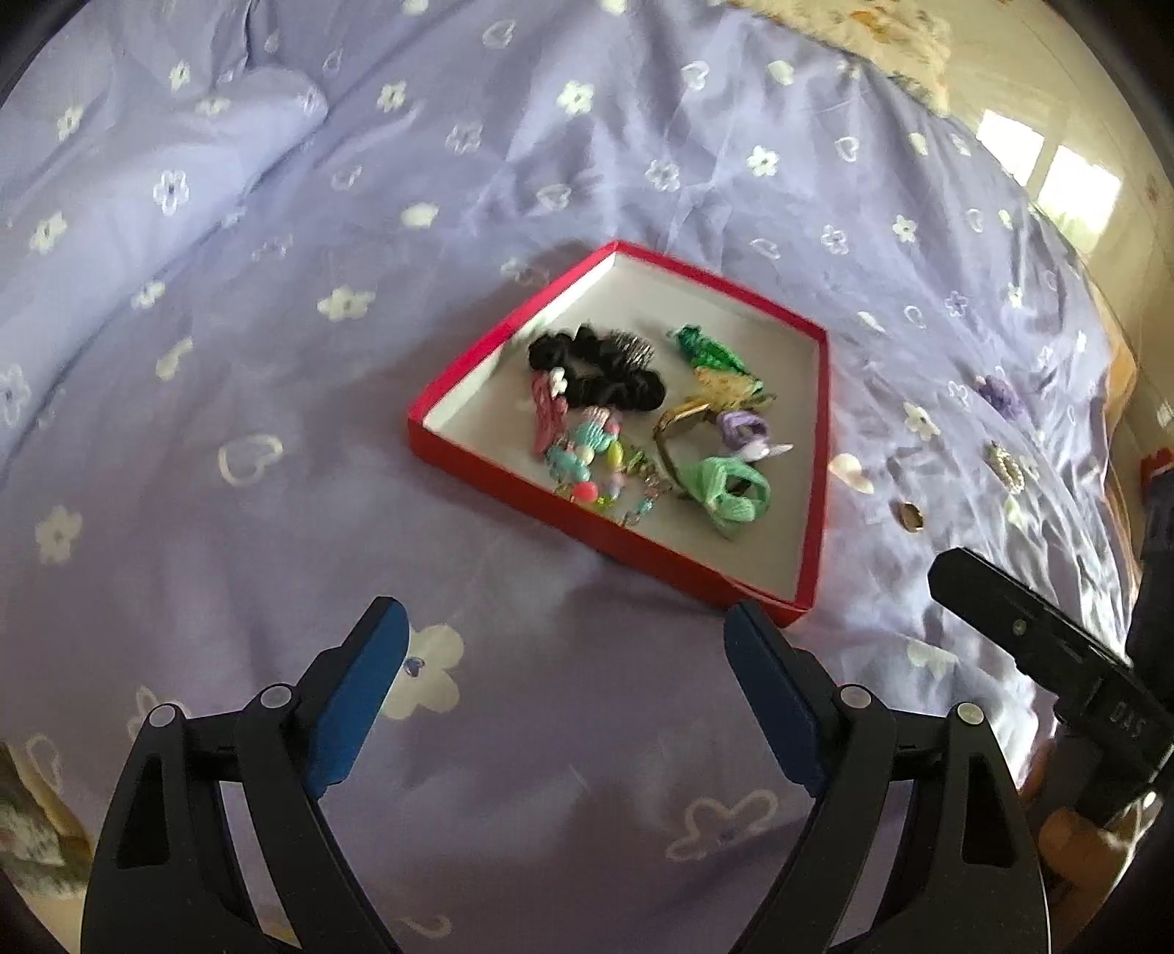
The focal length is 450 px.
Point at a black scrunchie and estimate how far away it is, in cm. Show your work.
Pixel: (621, 389)
Edges: (539, 337), (643, 411)
Span in pixels = √((643 - 539)² + (411 - 337)²) = 128 px
Physical span ≈ 7.7 cm
Depth = focal length × physical span / span in pixels = 450 × 7.7 / 128 = 27.1 cm
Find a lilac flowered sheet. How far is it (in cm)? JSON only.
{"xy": [569, 776], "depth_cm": 13.2}
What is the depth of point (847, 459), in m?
0.274
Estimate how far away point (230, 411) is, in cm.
21.0
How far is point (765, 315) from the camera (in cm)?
35.7
